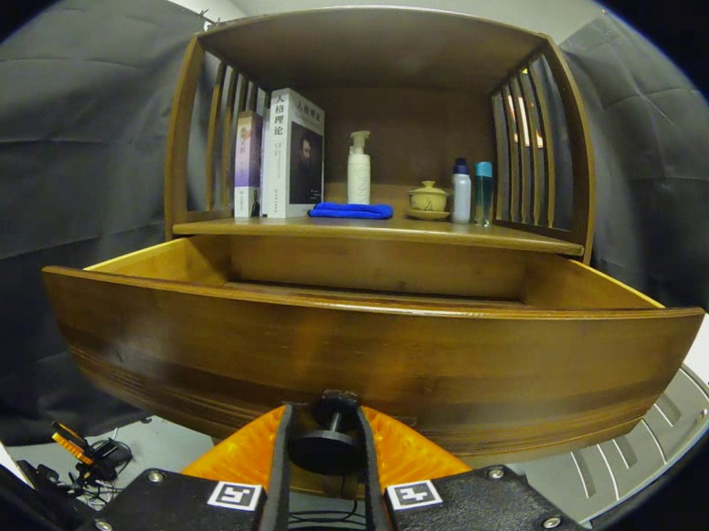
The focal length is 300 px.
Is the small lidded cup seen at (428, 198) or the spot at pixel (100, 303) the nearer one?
The spot at pixel (100, 303).
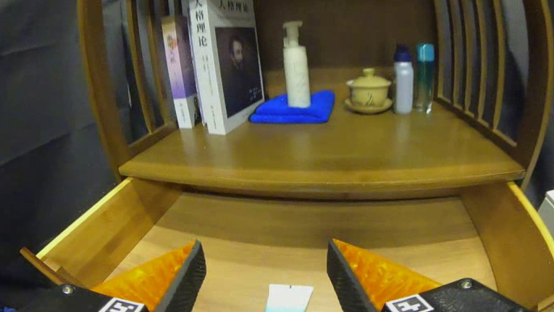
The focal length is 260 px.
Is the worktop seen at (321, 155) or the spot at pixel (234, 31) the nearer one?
The worktop seen at (321, 155).
